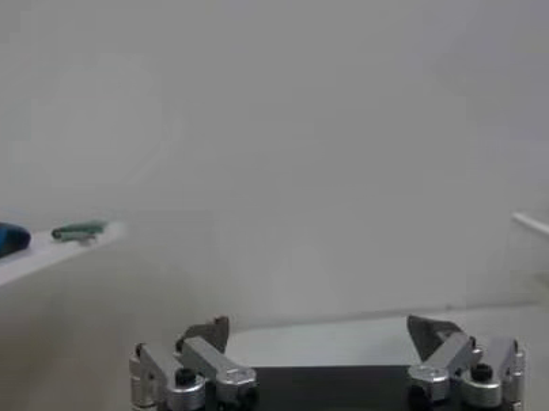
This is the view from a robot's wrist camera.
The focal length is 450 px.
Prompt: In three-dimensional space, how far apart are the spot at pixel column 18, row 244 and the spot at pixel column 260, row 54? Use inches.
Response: 15.4 in

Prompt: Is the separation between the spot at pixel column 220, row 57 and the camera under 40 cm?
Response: nope

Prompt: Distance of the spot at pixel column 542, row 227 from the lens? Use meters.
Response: 0.320 m

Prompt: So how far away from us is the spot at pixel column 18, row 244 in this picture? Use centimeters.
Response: 48.7 cm

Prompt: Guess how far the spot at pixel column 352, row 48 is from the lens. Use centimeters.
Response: 61.9 cm

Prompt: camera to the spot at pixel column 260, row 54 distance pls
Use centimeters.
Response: 63.8 cm

